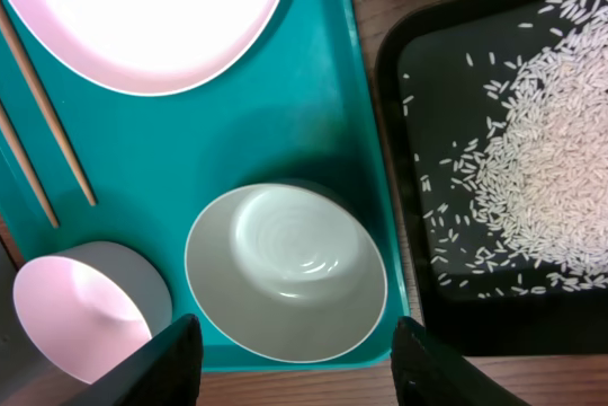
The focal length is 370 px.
I need the approach-axis distance from the fingertips to the black tray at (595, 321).
Approx. 9.9 centimetres.
Looking at the image, does the black tray sit to the right of the end effector? (Y/N)
Y.
